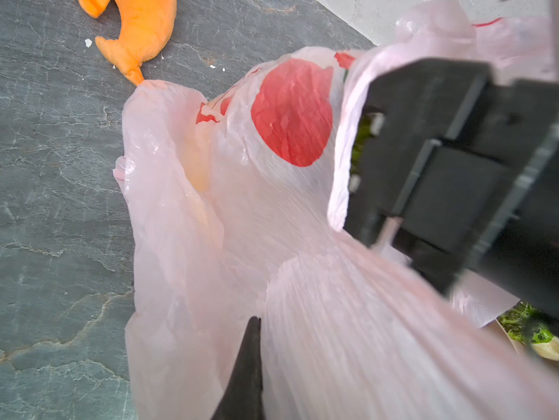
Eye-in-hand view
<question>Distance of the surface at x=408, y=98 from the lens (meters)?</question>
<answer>Looks like 0.067 m.</answer>
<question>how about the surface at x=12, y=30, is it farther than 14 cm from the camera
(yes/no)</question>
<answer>yes</answer>
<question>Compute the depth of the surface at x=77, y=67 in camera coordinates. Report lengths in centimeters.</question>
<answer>21.5 cm, roughly.</answer>
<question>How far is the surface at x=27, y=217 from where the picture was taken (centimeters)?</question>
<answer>That's 17.1 cm.</answer>
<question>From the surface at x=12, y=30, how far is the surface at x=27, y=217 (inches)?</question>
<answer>Straight line: 6.9 in.</answer>
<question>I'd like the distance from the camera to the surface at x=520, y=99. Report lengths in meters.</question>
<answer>Approximately 0.056 m.</answer>
